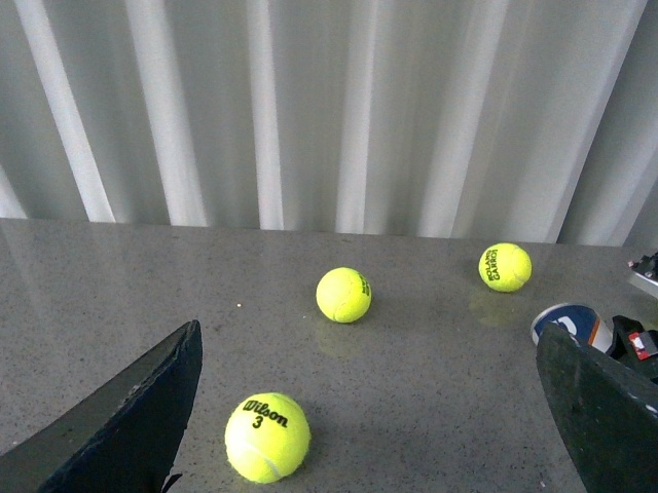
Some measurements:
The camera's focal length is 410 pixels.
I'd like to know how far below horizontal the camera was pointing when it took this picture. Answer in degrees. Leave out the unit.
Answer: 30
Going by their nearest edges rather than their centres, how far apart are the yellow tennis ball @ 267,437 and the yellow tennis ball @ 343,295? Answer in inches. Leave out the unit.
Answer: 6.2
